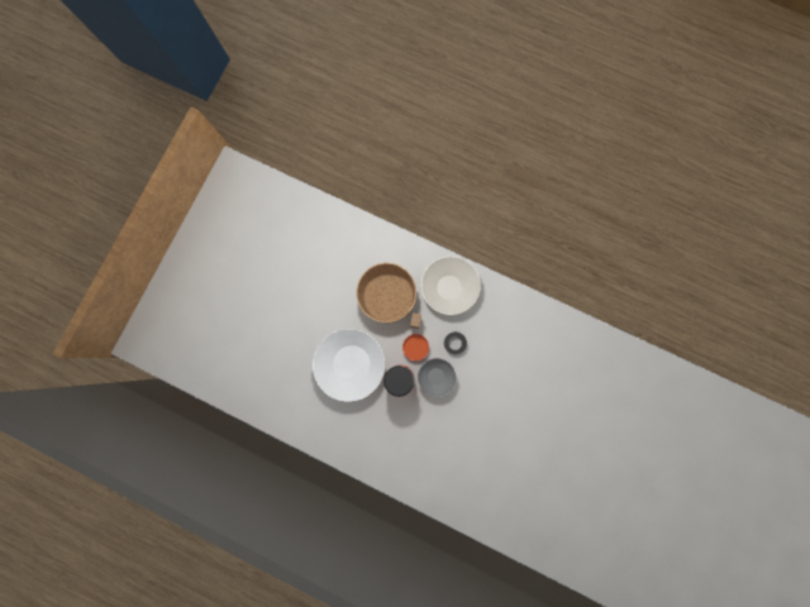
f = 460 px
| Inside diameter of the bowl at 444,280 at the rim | 5.3 in |
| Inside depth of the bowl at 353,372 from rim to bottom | 1.9 in |
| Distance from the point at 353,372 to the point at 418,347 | 6.5 in |
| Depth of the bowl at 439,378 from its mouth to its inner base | 1.4 in |
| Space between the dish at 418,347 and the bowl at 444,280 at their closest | 2.7 in |
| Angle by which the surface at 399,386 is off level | 0 degrees |
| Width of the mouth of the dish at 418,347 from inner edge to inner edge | 2.4 in |
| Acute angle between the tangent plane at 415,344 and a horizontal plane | 1 degree |
